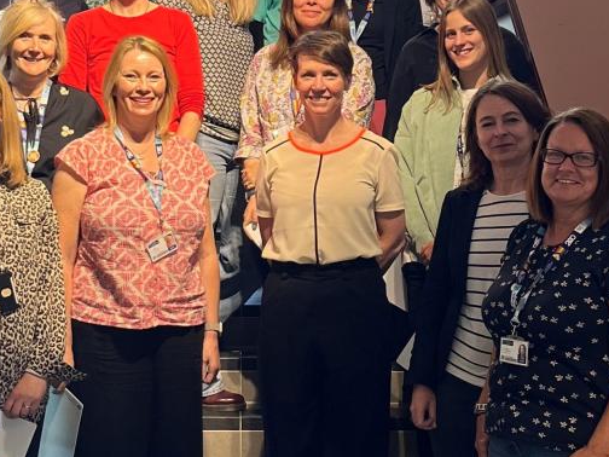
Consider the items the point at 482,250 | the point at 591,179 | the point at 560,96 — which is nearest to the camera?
the point at 591,179

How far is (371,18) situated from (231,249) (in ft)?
3.30

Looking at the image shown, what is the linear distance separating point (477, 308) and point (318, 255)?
0.48 metres

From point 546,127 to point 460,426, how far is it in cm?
86

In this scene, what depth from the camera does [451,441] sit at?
9.77 ft

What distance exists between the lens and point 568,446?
8.05 feet

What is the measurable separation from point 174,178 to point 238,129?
3.40ft

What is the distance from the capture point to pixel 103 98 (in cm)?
300

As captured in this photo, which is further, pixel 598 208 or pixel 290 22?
pixel 290 22

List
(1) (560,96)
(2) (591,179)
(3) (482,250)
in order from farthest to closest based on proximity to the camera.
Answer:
1. (1) (560,96)
2. (3) (482,250)
3. (2) (591,179)

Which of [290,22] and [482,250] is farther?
[290,22]

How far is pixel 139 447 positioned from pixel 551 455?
3.80 feet

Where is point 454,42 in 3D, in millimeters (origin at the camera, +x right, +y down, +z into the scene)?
(454, -562, 3477)

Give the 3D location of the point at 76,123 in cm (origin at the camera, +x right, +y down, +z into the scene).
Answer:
(-64, -29, 315)

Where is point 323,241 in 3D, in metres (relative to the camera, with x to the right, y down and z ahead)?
(0.05, 0.03, 3.13)

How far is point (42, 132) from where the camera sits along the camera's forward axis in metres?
3.10

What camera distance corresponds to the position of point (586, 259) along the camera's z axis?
2.44m

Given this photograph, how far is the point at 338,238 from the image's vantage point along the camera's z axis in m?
3.14

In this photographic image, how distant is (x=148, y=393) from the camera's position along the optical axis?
3088mm

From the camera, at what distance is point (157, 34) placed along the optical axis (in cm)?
368

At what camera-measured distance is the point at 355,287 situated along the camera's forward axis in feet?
10.4

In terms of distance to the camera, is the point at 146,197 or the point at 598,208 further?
the point at 146,197

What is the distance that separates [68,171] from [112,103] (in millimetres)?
214
